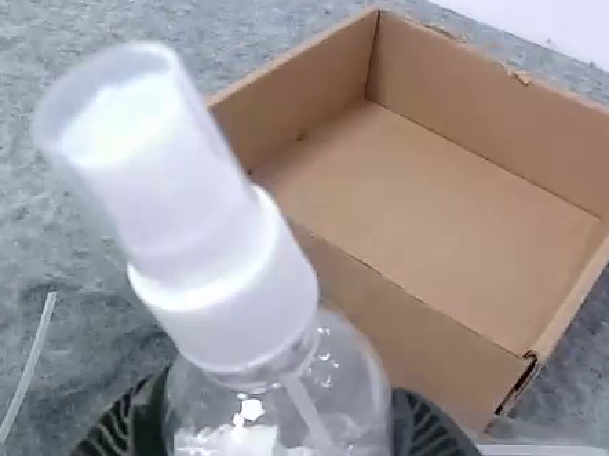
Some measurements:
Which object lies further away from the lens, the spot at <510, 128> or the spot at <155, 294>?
the spot at <510, 128>
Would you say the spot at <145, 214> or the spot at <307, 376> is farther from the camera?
the spot at <307, 376>
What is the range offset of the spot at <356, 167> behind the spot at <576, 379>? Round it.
around 10 centimetres
